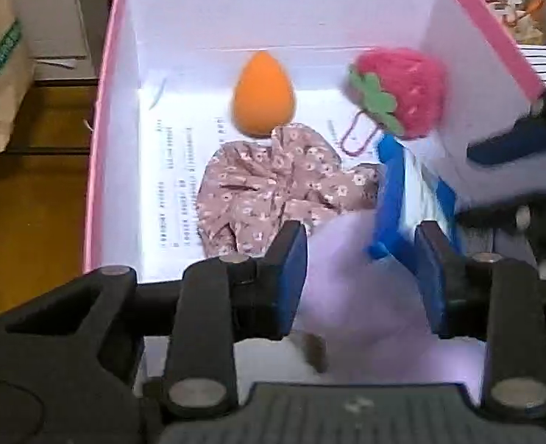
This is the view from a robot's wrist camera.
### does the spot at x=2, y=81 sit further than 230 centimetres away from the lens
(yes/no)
No

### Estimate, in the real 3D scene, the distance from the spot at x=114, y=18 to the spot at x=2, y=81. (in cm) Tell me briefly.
~84.4 centimetres

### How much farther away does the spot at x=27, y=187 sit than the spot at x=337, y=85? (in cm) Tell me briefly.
Approximately 76.7 centimetres.

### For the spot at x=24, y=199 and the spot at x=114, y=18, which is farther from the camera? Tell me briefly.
Farther: the spot at x=24, y=199

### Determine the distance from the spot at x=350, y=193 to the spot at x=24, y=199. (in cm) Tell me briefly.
That's roughly 102.6 centimetres.

